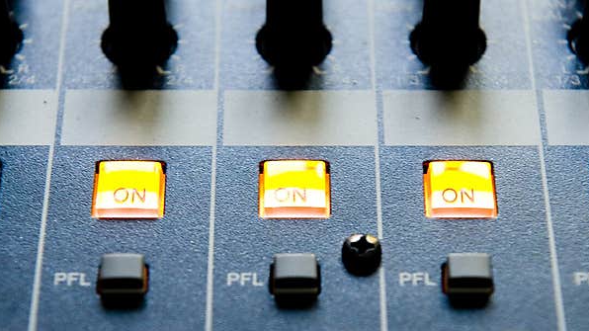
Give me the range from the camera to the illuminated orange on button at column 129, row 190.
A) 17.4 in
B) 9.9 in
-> B
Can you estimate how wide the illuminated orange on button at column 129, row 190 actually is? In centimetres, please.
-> 1.2 cm
